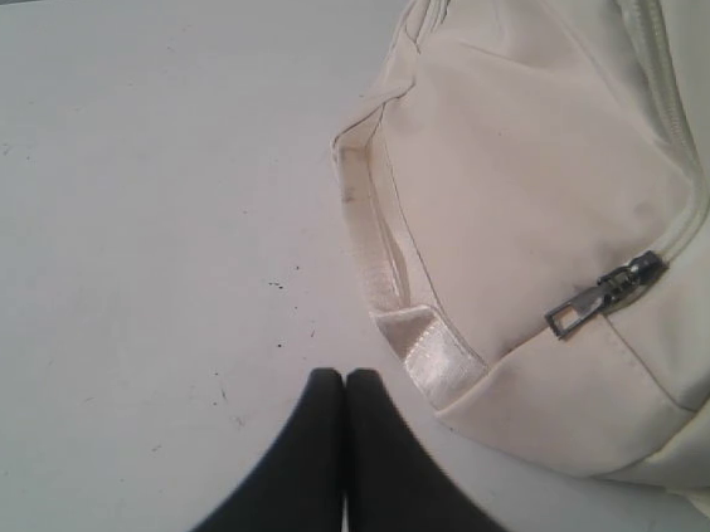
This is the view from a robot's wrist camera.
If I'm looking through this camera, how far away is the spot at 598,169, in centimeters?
The spot at 598,169 sits about 21.0 cm away.
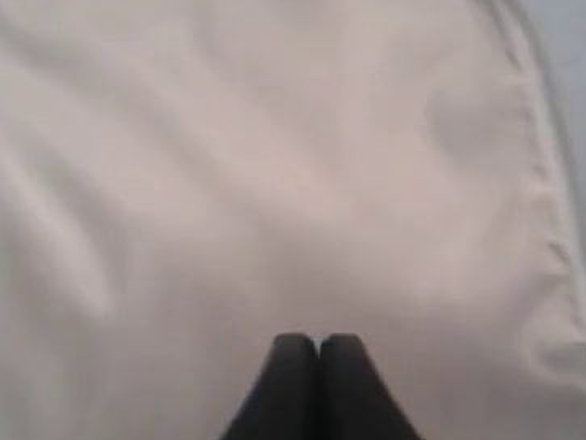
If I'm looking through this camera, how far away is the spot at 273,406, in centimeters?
The spot at 273,406 sits about 9.5 cm away.
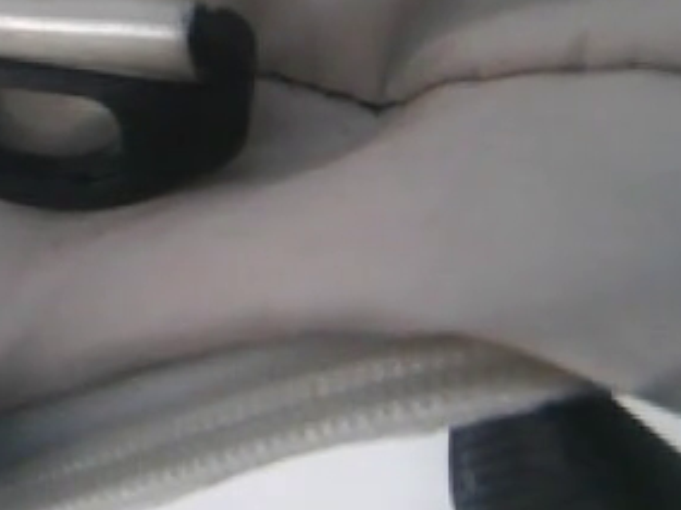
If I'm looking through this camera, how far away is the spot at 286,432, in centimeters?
The spot at 286,432 sits about 10.8 cm away.
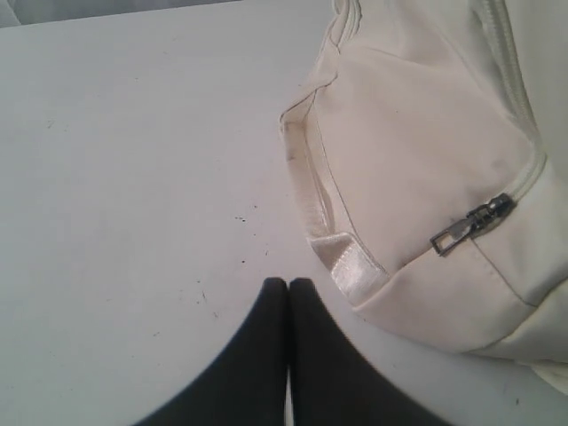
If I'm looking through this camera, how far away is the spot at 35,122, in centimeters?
The spot at 35,122 sits about 45.2 cm away.
